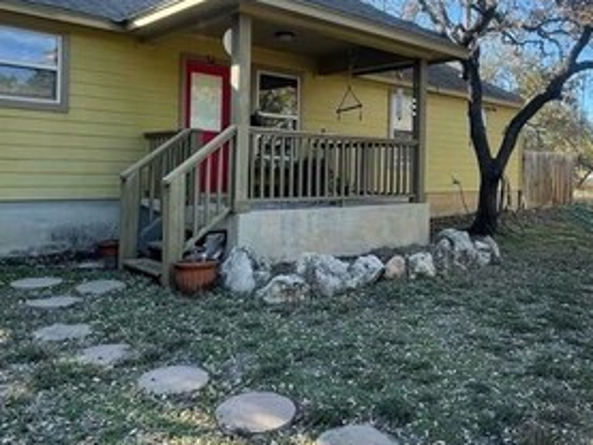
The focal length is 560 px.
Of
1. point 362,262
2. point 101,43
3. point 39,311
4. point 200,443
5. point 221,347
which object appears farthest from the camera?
point 101,43

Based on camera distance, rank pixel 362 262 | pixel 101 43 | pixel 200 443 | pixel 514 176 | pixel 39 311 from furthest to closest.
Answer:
pixel 514 176 > pixel 101 43 > pixel 362 262 > pixel 39 311 > pixel 200 443

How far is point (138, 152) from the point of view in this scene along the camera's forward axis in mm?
8270

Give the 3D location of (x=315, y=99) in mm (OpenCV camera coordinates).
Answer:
(391, -2216, 9779)

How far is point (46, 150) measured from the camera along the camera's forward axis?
763 cm

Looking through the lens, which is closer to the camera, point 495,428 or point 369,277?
point 495,428

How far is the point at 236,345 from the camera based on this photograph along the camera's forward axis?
4.37 metres

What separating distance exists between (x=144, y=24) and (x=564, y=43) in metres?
6.76

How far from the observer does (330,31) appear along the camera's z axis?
269 inches

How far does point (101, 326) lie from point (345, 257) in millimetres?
3287

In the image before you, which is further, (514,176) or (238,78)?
(514,176)

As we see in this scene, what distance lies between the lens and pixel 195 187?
620 centimetres

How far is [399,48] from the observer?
24.2 feet

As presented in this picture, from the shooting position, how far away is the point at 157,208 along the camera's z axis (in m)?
7.32

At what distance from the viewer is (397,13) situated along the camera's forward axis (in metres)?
10.8

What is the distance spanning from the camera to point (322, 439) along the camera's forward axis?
9.77 ft

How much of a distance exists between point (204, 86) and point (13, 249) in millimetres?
3376

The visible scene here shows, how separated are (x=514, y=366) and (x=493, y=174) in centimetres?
652

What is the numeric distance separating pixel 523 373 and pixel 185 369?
2.29 m

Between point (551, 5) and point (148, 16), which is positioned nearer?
point (148, 16)

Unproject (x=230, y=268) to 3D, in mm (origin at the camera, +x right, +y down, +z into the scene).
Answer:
(-639, 448, 6025)

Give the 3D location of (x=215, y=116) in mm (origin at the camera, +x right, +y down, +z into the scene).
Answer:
(-1214, -1698, 8883)

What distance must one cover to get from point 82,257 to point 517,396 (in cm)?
587
